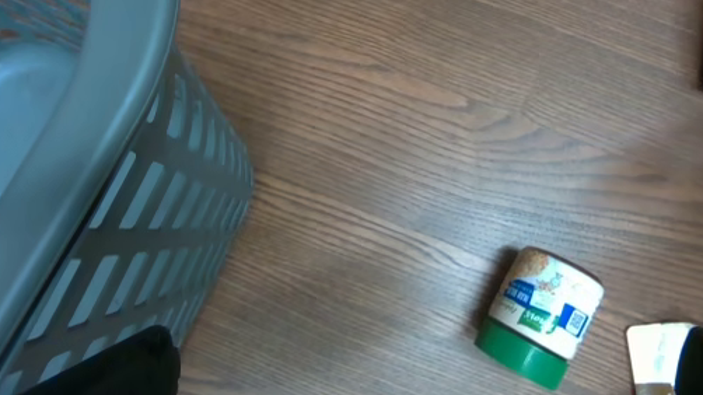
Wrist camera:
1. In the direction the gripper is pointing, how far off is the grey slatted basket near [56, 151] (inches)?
Around 0.9 in.
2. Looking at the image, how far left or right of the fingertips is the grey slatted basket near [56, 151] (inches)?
Left 3.0 in.
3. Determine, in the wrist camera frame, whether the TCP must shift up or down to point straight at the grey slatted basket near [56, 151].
Up.
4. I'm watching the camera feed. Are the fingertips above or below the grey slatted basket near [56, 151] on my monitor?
Below.
